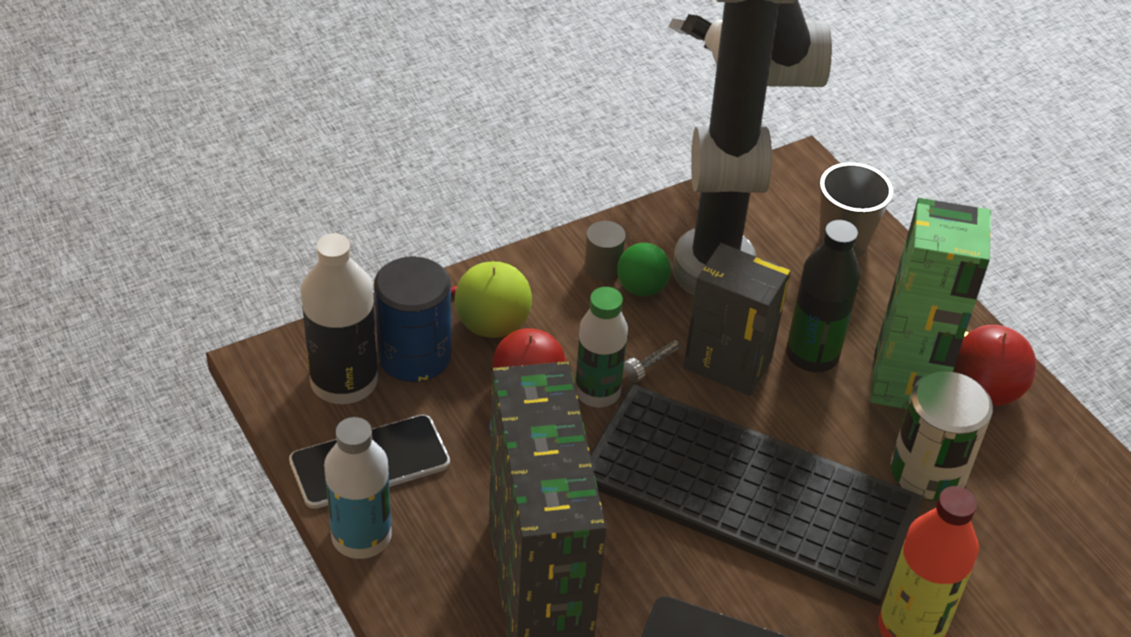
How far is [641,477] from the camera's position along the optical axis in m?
1.513

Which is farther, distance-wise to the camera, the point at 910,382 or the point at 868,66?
the point at 868,66

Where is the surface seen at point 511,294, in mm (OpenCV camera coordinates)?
(-54, -24, 1603)

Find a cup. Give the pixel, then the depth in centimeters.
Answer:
[854,200], 176.3 centimeters

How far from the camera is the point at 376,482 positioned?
138.5 cm

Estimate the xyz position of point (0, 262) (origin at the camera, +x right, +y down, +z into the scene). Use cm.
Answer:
(-88.7, -8.8, 252.3)

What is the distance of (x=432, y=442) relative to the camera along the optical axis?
154.0 centimetres

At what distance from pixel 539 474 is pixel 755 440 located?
0.355 meters

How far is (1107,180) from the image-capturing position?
2.785 meters

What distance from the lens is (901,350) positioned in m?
1.550

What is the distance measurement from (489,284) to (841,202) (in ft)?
1.387

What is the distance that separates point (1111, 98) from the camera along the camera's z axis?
115.90 inches

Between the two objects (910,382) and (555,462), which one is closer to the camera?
(555,462)

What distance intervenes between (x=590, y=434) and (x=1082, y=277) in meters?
1.341

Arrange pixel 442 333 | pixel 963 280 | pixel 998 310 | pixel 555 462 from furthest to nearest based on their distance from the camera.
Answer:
1. pixel 998 310
2. pixel 442 333
3. pixel 963 280
4. pixel 555 462

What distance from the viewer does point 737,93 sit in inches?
60.21

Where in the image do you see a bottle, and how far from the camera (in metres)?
[358,491], 1.383 metres

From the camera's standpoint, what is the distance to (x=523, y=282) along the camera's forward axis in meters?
1.620

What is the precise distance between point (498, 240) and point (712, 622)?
1279 millimetres
